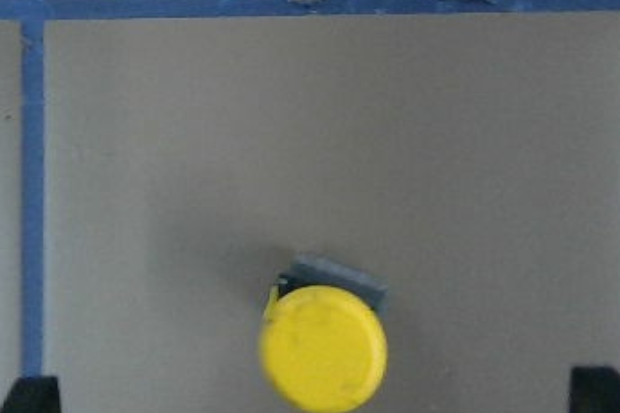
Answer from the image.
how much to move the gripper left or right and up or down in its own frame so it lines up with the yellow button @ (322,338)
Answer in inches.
Right: 0.5 in and down: 1.4 in.
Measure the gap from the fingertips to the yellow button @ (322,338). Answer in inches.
Approx. 4.5 in.
